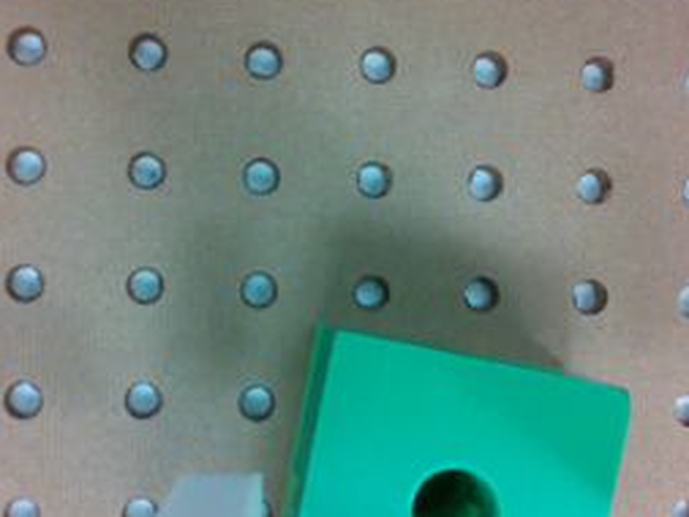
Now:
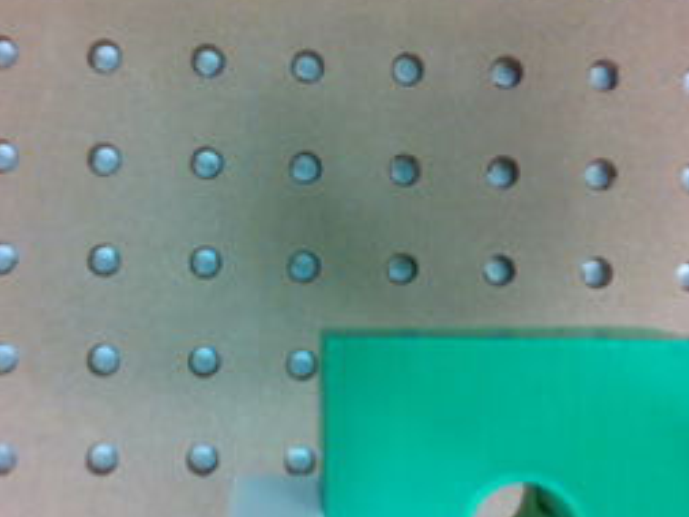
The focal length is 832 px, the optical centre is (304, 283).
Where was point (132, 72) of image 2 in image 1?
[58, 64]
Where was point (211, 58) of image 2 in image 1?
[151, 49]
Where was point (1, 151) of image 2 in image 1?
out of view
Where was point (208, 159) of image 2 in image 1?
[148, 166]
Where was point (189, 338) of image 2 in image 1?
[126, 374]
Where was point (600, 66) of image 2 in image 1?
[594, 64]
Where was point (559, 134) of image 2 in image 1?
[548, 141]
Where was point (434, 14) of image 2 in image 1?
[407, 3]
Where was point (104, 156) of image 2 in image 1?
[26, 162]
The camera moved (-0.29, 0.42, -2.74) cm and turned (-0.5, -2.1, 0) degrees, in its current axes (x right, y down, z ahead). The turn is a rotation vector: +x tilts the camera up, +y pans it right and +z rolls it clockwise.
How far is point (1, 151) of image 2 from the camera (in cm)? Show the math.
Same point in image 1: out of view, so can't triangulate
Estimated depth ~ 21.0 cm
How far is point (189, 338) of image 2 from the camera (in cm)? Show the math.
Same point in image 1: (126, 374)
Lens distortion: small
Corrected for the turn = (126, 374) rotated by (0.5, 2.1, 0) degrees = (158, 366)
Shift in x = 158 - 189 = -31 px
Pixels from centre = 158 - 304 = -146 px
Depth = (focal length * move right - pixels from centre * move ahead) / shift = (832 * (-0.29) - (-146) * (-2.74)) / (-31) = (-241.28 - 400.04) / (-31) = -641.32 / (-31) = 20.7 cm
